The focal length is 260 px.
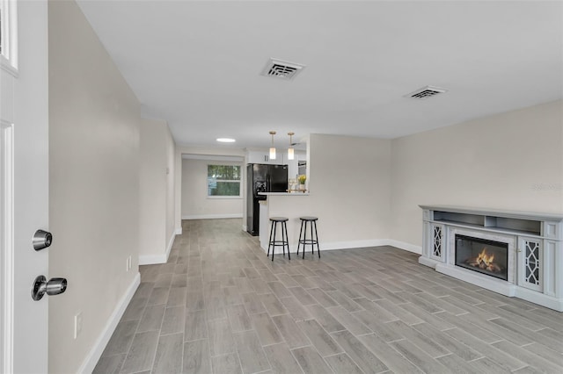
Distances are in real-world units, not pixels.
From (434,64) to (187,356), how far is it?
3105 mm

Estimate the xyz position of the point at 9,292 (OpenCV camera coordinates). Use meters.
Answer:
(-0.66, 0.26, 0.64)

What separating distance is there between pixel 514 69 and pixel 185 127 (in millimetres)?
4526

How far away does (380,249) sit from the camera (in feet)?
17.7

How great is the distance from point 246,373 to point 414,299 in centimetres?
215

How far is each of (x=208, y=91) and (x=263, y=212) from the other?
302cm

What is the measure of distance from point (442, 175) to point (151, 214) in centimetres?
496

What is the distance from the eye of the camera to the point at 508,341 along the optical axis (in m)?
2.21

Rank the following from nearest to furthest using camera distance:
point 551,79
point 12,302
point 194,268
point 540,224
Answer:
point 12,302
point 551,79
point 540,224
point 194,268

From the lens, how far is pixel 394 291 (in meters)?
3.26

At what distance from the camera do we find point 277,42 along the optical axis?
193 centimetres

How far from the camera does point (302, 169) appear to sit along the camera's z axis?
914 centimetres

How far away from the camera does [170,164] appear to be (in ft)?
16.7

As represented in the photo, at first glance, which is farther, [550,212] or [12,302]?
[550,212]

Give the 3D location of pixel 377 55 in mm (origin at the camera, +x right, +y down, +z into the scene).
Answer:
(777, -1060, 2109)

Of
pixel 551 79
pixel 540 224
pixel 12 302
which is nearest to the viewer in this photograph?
pixel 12 302

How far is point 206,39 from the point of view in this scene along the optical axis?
1.88 m

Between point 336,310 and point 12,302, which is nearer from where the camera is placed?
point 12,302

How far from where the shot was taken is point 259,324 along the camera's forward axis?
245cm

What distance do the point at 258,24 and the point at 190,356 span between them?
2.43 meters

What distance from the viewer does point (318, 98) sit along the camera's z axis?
3164mm

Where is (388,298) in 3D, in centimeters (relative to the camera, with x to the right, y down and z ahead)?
(124, 130, 303)

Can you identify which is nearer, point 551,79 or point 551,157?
point 551,79
